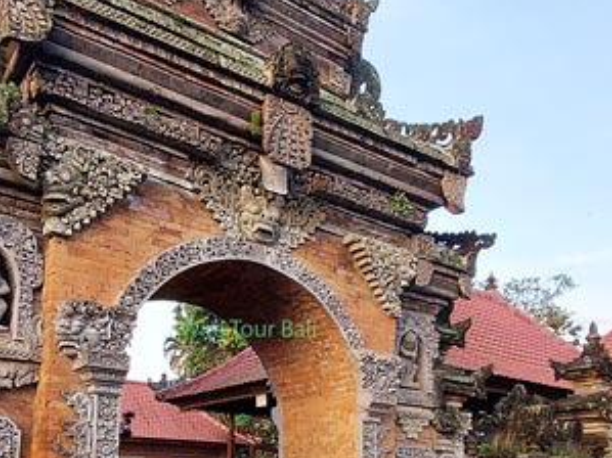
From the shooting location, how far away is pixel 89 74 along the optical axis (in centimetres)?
600

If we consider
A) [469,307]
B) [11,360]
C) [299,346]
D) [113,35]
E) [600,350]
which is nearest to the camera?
[11,360]

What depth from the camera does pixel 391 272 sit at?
768cm

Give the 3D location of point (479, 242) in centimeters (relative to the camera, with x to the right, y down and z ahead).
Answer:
(198, 18, 902)

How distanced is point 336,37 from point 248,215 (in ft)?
11.1

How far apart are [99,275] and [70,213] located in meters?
0.50

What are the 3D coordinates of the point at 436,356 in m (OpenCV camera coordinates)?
(1.36, 1.36, 8.06)

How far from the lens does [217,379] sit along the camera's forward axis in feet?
42.3

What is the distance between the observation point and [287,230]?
7.01 meters

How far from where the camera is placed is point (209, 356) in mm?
21420

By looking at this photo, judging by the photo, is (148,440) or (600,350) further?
(148,440)

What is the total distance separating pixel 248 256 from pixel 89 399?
196 centimetres

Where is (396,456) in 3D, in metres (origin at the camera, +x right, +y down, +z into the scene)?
(0.86, 2.22, 7.32)

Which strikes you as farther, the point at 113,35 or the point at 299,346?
the point at 299,346

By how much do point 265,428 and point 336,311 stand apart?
6985 millimetres

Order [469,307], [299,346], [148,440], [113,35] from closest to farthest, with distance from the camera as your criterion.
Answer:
[113,35] → [299,346] → [469,307] → [148,440]

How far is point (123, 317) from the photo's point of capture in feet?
18.7

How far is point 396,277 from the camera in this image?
303 inches

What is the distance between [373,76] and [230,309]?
3.44 m

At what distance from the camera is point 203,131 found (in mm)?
6600

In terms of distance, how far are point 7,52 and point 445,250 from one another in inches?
192

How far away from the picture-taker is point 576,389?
995 cm

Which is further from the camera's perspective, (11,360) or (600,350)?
(600,350)
